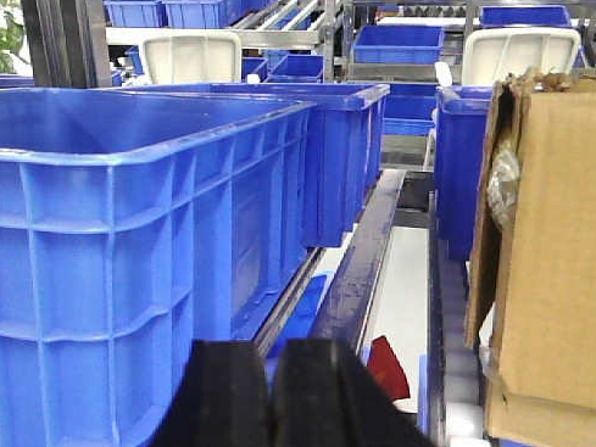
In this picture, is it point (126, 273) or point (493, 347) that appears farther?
point (493, 347)

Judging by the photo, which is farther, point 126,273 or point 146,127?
point 146,127

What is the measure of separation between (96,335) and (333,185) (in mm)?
417

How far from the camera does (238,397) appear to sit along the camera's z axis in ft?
0.304

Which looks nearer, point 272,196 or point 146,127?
point 272,196

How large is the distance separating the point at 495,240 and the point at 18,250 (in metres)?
0.240

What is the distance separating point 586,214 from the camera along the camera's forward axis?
0.295 m

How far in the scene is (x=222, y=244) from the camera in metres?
0.362

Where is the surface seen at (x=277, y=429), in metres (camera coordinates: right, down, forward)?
(-0.003, 0.030, 0.087)

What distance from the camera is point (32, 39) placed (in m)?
0.819

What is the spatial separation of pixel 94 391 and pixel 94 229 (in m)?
0.080

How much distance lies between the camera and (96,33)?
2.809ft

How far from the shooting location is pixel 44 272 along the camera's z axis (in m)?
0.246

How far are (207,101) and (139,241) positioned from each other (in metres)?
0.389

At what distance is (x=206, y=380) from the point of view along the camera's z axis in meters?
0.097

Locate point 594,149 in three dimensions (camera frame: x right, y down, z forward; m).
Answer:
(0.137, -0.034, 0.288)

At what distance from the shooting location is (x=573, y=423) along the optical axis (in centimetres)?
32.6

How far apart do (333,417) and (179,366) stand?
0.241 meters

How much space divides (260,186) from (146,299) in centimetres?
18.7

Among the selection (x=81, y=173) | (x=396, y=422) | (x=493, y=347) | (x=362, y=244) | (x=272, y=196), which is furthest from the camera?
(x=362, y=244)

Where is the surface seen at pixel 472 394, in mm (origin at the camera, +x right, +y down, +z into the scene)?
(112, 110, 397)

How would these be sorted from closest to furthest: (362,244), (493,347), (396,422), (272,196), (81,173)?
1. (396,422)
2. (81,173)
3. (493,347)
4. (272,196)
5. (362,244)

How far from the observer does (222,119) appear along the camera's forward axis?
0.624 m
